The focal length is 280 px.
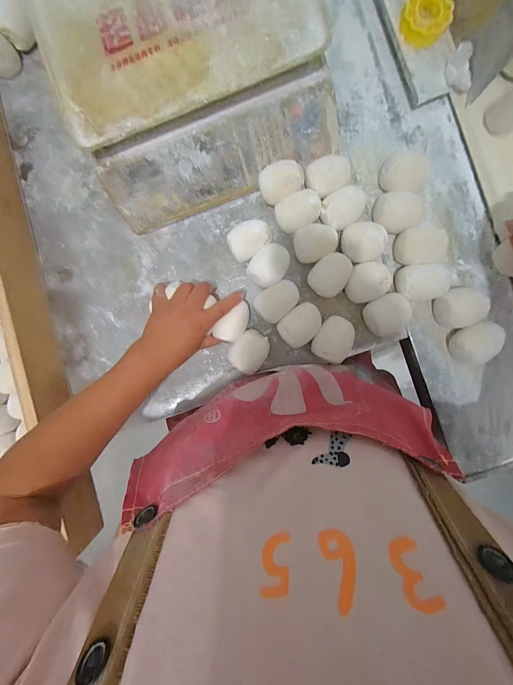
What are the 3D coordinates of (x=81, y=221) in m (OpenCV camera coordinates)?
(-0.286, -0.198, 0.451)

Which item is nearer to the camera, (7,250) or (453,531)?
(453,531)

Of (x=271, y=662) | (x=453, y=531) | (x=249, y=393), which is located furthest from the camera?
(x=249, y=393)

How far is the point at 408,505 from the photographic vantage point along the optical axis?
0.20 m

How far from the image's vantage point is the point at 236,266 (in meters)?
0.43

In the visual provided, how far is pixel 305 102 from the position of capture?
35.1 cm

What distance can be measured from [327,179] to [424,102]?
0.18 m

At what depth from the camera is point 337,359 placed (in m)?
0.40

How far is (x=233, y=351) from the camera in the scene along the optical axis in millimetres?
405

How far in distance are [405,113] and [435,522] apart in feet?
1.69

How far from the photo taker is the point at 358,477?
0.21 m

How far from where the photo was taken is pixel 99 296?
457mm

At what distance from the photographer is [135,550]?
19.9 cm

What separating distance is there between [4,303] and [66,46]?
340 millimetres

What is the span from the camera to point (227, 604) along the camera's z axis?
15.7 centimetres

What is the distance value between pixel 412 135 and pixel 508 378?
0.39 m

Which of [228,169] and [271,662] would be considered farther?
[228,169]

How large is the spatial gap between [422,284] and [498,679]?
1.182 feet

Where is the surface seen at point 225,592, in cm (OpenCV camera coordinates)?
(-1.8, 14.7, 16.3)

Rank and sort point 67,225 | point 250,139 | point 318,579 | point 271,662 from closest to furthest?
point 271,662, point 318,579, point 250,139, point 67,225

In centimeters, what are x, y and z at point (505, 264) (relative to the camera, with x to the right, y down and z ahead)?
(35.5, -11.1, 39.2)

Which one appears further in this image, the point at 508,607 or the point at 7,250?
the point at 7,250

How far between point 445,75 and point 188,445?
1.913 ft
